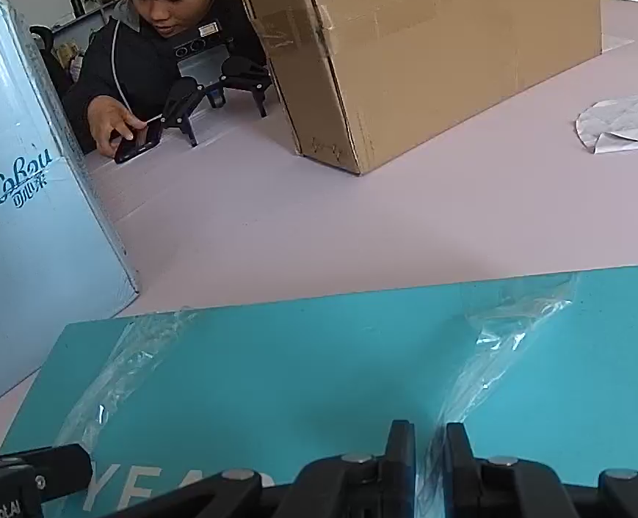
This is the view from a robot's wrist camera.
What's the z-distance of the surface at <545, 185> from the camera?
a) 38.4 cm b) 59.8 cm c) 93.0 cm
a
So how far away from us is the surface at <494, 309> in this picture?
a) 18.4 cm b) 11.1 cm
a
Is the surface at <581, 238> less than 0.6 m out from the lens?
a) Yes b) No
a
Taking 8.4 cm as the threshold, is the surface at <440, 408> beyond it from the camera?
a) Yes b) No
a
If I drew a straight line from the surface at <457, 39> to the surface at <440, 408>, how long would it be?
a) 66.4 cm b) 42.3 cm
b
